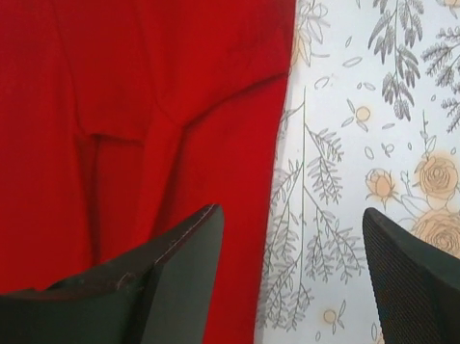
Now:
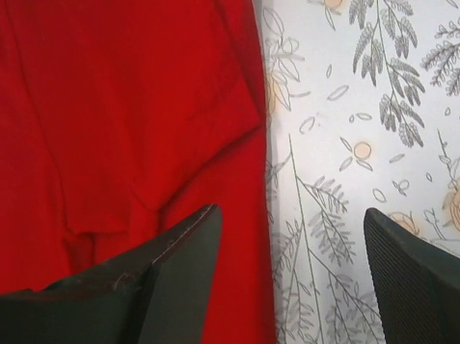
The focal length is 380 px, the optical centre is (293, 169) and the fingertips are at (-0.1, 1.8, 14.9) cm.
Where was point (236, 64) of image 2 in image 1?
[278, 13]
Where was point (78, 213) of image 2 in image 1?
[92, 115]
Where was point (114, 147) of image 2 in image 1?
[142, 61]
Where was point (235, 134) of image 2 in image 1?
[266, 75]
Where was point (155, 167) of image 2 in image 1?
[187, 87]
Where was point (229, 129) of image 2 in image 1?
[261, 69]
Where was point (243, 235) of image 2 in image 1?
[254, 164]
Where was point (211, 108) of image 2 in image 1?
[250, 47]
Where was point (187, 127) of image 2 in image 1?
[225, 59]
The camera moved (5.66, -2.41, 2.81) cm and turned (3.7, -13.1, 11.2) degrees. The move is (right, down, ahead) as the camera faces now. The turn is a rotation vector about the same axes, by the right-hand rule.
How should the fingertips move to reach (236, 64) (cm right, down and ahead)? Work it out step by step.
Same point in image 1: (278, 13)
Lens distortion: small
Without the rotation = (278, 13) rotated by (-3.7, 13.1, -11.2) degrees = (337, 37)
Disparity in x = 337 − 236 = 101 px
Pixels from centre = 337 − 293 = 44 px
Depth = (focal length × move right − pixels from centre × move ahead) / disparity = (380 × 5.66 − 44 × 2.81) / 101 = (2150.8 − 123.64) / 101 = 2027.16 / 101 = 20.1 cm
Right of the camera = (x − centre x) × depth / focal length = (236 − 293) × 20.1 / 380 = -3.0 cm
Down from the camera = (y − centre y) × depth / focal length = (64 − 169) × 20.1 / 380 = -5.6 cm
Offset = (right, down, depth) − fingertips = (-3.0, -5.6, 20.1) − (-0.1, 1.8, 14.9) = (-2.9, -7.4, 5.2) cm
Would the fingertips close on that exact spot? no
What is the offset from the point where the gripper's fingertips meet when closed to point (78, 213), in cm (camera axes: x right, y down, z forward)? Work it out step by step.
Same point in image 1: (92, 115)
Lens distortion: small
Without the rotation = (92, 115) rotated by (-3.7, 13.1, -11.2) degrees = (189, 172)
Disparity in x = 189 − 78 = 111 px
Pixels from centre = 189 − 293 = -104 px
Depth = (focal length × move right − pixels from centre × move ahead) / disparity = (380 × 5.66 − (-104) × 2.81) / 111 = (2150.8 − (-292.24)) / 111 = 2443.04 / 111 = 22.0 cm
Right of the camera ≈ -12.6 cm
Down from the camera ≈ 2.6 cm
Offset = (right, down, depth) − fingertips = (-12.6, 2.6, 22.0) − (-0.1, 1.8, 14.9) = (-12.5, 0.8, 7.1) cm
Would the fingertips close on that exact spot? no
